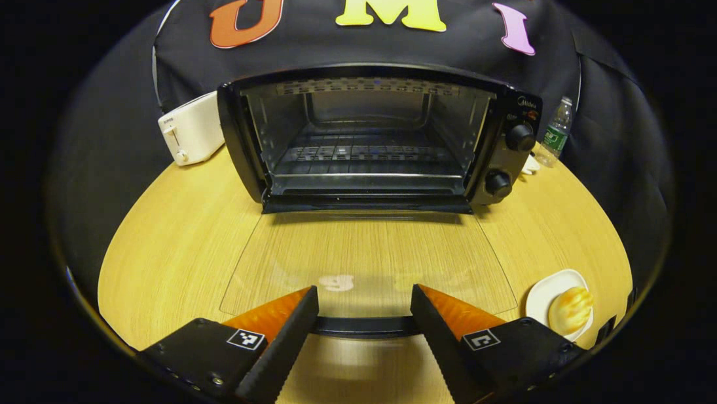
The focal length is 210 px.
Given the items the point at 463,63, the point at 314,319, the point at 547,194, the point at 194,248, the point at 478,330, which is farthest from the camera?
the point at 463,63

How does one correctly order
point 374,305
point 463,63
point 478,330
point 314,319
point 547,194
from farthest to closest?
point 463,63, point 547,194, point 374,305, point 314,319, point 478,330

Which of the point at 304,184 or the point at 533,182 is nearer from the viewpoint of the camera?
the point at 304,184

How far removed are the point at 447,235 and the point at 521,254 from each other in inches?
4.08

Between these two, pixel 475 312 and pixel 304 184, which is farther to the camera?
pixel 304 184

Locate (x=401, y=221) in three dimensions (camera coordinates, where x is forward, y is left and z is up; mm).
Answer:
(240, -50, -26)

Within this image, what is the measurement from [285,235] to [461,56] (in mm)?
715

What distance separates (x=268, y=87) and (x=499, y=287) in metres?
0.31

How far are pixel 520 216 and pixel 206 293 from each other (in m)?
0.42

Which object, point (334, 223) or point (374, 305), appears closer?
point (374, 305)

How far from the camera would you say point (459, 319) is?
0.09 meters

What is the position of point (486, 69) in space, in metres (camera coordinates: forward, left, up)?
(0.449, -0.408, 0.492)

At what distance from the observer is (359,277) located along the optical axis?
0.19m

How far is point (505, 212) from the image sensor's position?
24.1 cm

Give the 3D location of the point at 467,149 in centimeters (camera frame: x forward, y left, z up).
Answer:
(20.2, -12.0, 6.7)

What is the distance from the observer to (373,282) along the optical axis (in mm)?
184

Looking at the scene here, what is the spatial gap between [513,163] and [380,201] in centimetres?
16.0

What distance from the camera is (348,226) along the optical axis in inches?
9.35

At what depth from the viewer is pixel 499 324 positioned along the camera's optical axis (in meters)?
0.07

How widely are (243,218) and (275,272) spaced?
0.11m

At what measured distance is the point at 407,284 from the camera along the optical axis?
0.588 ft

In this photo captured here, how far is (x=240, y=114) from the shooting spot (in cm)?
16.5

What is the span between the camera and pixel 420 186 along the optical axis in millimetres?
234
